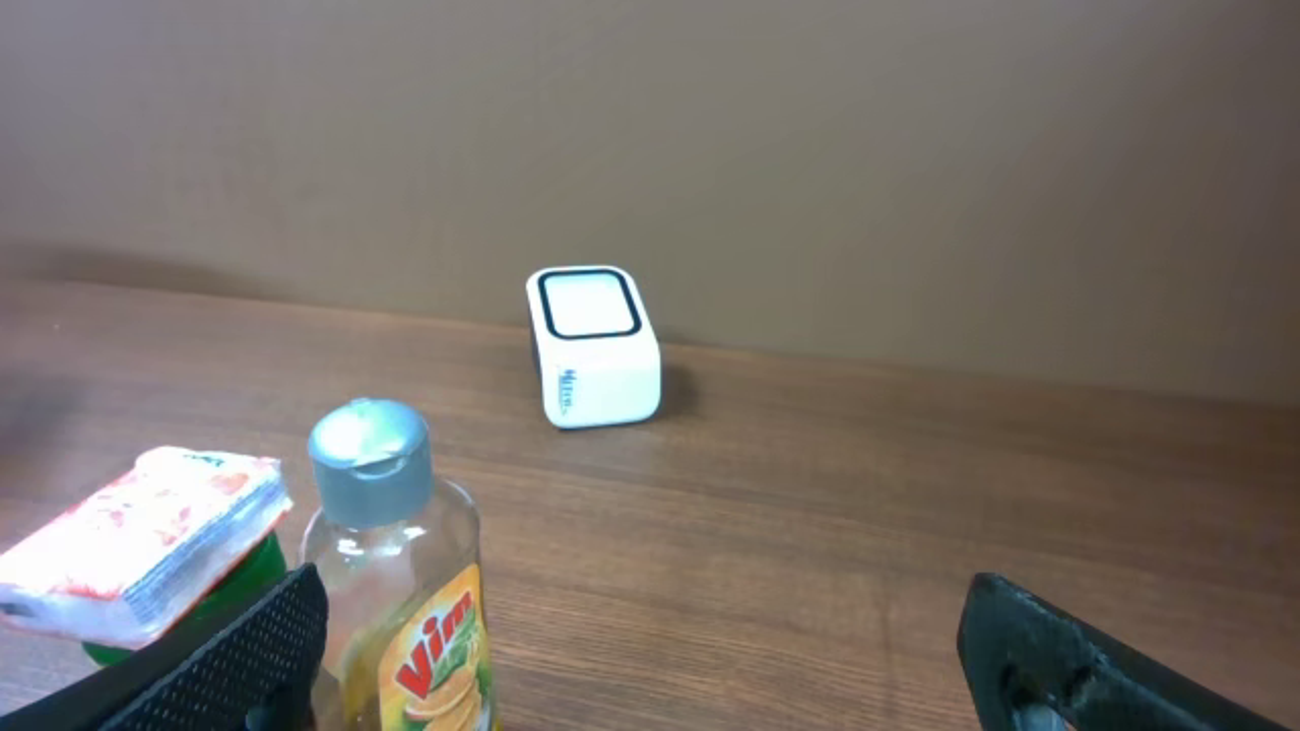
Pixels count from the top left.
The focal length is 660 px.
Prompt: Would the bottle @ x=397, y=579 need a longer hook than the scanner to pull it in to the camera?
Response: no

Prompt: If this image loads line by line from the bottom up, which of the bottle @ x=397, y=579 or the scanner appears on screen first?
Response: the bottle

